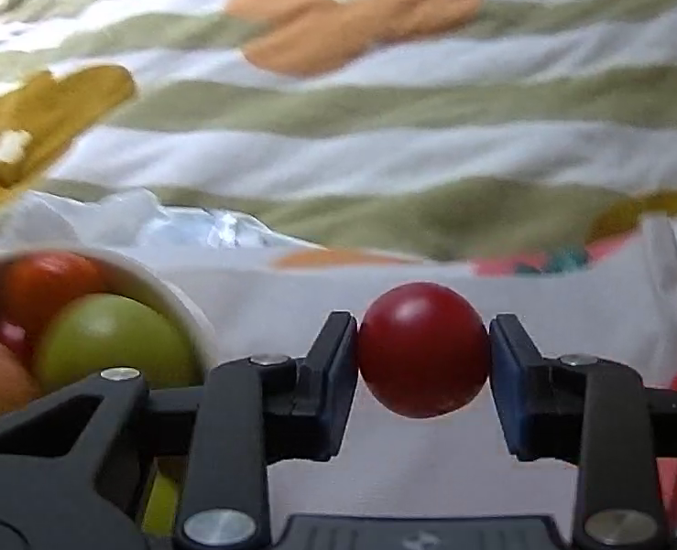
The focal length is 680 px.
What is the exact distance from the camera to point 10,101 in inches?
29.39

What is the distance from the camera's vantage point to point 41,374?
0.663ft

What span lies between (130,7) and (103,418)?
0.834m

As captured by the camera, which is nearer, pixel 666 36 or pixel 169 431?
pixel 169 431

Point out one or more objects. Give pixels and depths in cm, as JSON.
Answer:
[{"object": "bowl", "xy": [153, 293], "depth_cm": 23.3}, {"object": "small red tomato", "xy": [425, 361], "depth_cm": 13.5}]

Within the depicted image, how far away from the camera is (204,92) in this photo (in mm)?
649

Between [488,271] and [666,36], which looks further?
[666,36]

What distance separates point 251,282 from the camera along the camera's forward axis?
0.271 m

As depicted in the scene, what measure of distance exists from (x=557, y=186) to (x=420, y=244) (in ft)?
0.365

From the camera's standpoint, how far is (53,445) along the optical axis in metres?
0.087

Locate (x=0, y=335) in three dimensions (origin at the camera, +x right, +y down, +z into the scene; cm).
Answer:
(-12.6, 2.6, 23.3)

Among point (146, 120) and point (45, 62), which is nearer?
point (146, 120)

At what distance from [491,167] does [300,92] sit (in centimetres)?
21.7

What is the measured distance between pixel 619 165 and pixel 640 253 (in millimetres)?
307

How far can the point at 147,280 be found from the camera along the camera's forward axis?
23.6cm

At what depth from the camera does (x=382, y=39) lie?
65.3 cm

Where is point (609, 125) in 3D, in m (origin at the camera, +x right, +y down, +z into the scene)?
(0.217, -0.117, 0.507)

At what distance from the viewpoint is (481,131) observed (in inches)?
21.20
